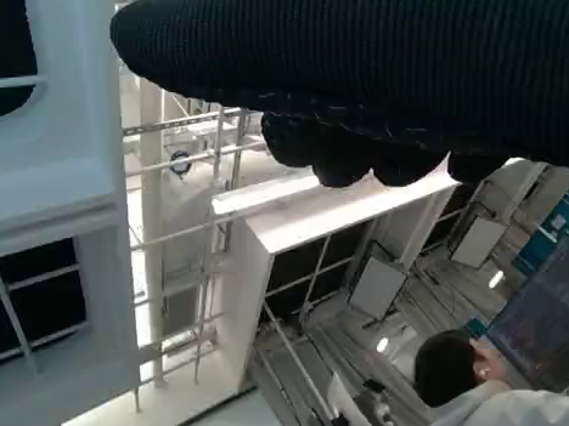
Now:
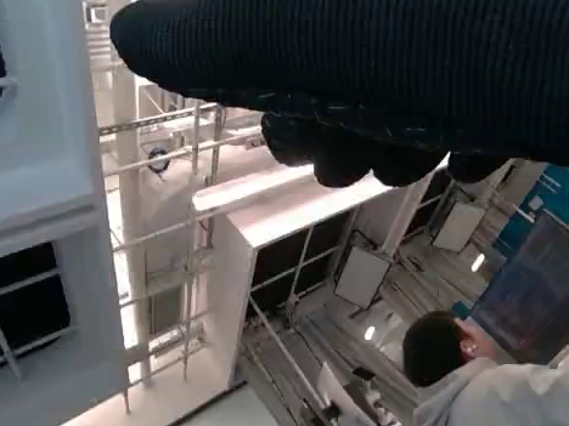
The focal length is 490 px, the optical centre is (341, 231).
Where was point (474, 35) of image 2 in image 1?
on the gripper
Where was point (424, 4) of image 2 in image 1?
on the gripper
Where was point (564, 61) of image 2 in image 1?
on the gripper
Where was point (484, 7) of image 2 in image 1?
on the gripper
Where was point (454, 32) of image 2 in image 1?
on the gripper
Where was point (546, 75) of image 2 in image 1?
on the gripper
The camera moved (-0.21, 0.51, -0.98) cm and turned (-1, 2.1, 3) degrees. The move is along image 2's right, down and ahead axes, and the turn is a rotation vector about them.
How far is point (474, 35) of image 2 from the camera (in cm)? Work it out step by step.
Match in image 1: it moves with the camera, so can't triangulate
Estimated depth ≈ 5.6 cm
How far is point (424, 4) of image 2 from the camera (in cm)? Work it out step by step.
Match in image 1: it moves with the camera, so can't triangulate
Estimated depth ≈ 5.8 cm
